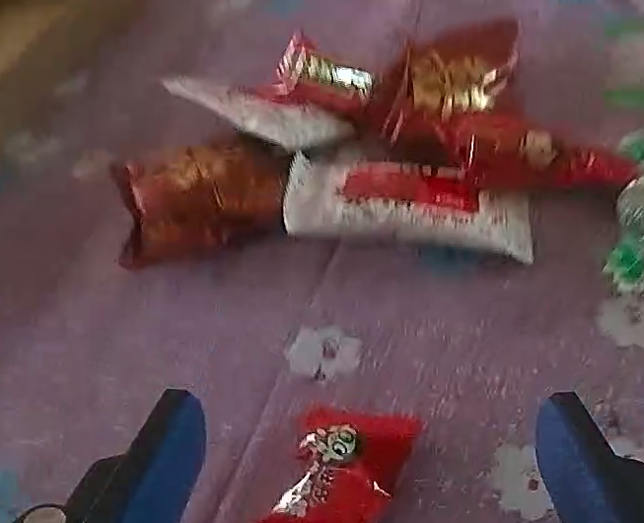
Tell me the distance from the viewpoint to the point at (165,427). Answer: I'd say 10.0 cm.
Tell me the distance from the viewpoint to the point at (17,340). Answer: I'd say 19.6 cm.
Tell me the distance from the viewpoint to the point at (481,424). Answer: I'd say 15.0 cm.
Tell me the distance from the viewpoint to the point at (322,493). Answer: I'd say 13.1 cm.
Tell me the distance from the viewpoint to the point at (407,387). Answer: I'd say 16.1 cm.
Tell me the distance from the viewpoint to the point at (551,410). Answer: I'd say 10.4 cm.
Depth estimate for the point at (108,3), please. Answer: Approximately 31.4 cm.
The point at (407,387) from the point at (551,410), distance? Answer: About 6.1 cm apart.
